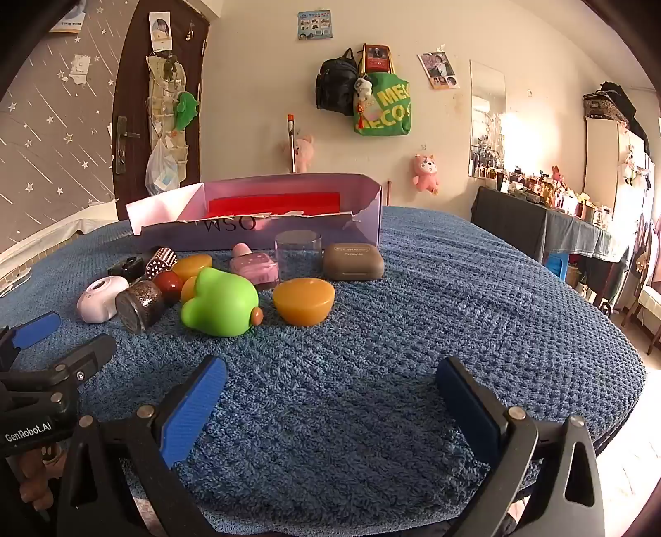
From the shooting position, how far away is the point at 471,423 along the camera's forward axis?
0.226 ft

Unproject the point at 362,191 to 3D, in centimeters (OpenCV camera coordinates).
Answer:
(5.2, -16.2, 40.8)

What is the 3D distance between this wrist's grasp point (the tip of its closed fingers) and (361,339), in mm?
19

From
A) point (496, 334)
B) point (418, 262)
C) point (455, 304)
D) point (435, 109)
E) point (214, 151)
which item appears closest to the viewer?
point (496, 334)

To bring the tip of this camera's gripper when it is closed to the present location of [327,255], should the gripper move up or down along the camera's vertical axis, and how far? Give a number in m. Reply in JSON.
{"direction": "up", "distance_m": 0.062}

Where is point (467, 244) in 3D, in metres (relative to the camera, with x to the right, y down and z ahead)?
(0.180, -0.056, 0.297)

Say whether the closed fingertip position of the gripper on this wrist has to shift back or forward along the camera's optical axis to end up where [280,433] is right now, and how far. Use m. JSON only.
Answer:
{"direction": "back", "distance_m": 0.045}

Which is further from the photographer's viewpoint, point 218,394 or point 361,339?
point 361,339

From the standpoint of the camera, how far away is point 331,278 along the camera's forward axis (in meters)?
0.197

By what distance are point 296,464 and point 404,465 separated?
1.49 inches

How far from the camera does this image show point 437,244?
29.3cm

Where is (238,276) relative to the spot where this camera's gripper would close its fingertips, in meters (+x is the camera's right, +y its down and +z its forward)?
(-0.054, -0.042, 0.008)

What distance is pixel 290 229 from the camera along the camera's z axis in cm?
24.7

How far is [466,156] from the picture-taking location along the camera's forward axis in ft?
4.321

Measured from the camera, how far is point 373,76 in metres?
0.978

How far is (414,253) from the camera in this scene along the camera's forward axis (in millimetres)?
257

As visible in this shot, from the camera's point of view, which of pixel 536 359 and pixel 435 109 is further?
pixel 435 109

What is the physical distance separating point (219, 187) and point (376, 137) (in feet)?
3.938

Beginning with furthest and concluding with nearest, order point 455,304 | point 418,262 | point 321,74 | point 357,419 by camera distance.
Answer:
1. point 321,74
2. point 418,262
3. point 455,304
4. point 357,419

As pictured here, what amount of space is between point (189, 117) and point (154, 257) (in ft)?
4.275

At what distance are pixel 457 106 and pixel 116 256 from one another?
1.804 meters

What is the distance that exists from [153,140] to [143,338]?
1.247 meters

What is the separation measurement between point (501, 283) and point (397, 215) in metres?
0.277

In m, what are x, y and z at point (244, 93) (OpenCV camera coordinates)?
(-0.532, -1.181, 1.151)

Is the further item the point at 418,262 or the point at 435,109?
the point at 435,109

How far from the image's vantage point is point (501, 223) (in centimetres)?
116.4

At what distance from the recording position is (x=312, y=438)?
82 millimetres
